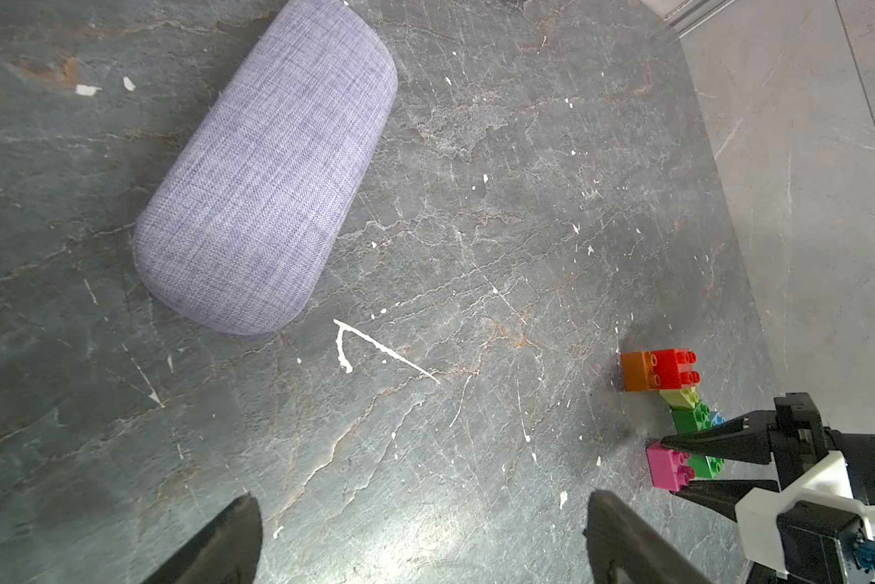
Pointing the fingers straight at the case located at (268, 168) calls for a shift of 57 mm left and 69 mm up.
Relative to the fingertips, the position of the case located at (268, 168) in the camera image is higher.
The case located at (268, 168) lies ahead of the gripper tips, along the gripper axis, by 81 mm.
